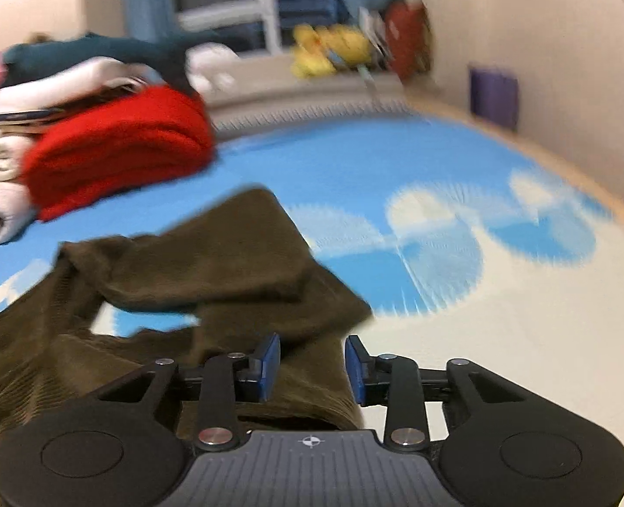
1. Tell me the distance from the camera to pixel <415, 381>.
7.9 centimeters
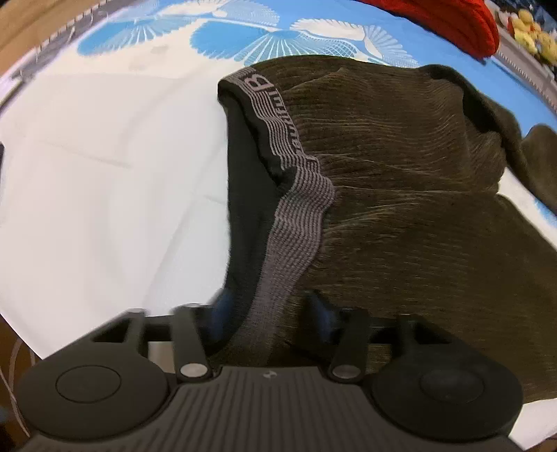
2. Tell me the distance from the camera to pixel <197, 27>.
33.6 centimeters
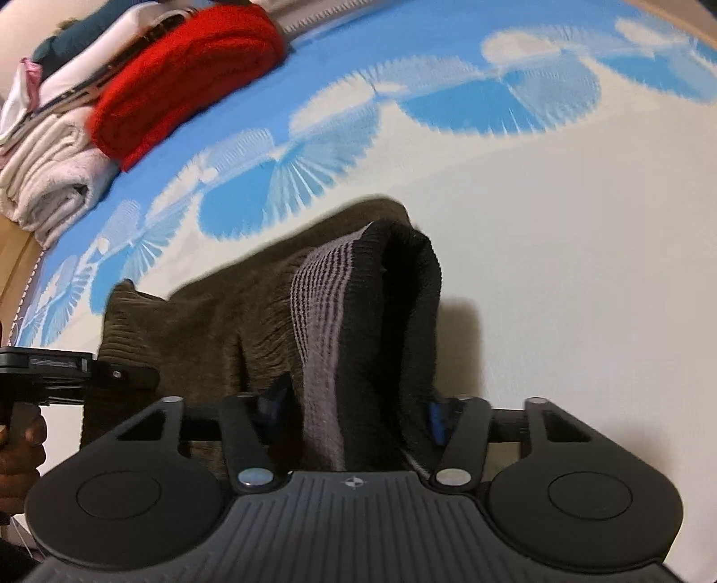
3. Tell me the distance from the camera to pixel <479, 219>.
22.8 centimeters
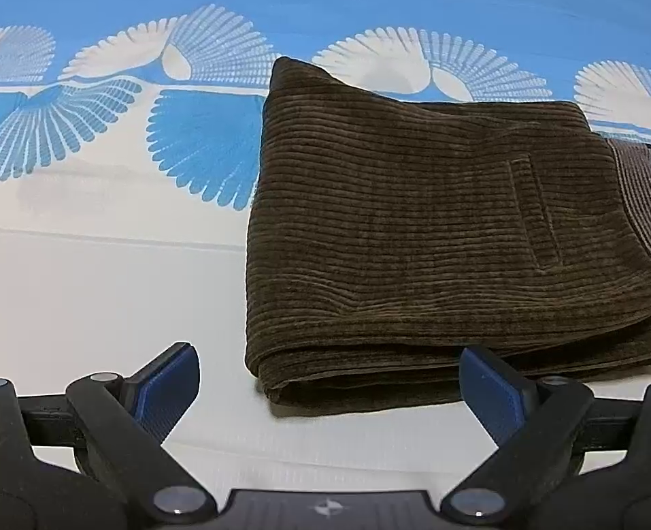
4. Tell me the distance from the camera to pixel <527, 46>.
58.3 centimeters
